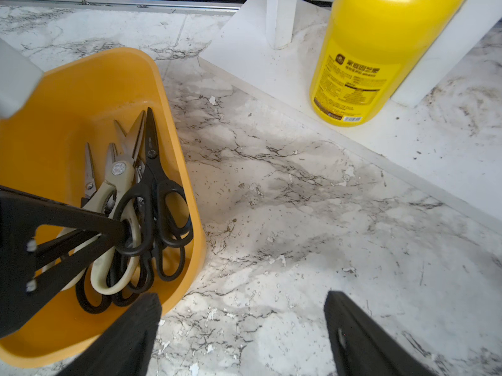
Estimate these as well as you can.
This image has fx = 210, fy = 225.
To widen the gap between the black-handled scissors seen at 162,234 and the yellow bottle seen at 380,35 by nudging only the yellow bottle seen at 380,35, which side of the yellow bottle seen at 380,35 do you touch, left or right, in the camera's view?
left

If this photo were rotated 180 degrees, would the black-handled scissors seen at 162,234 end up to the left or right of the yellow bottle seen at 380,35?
right

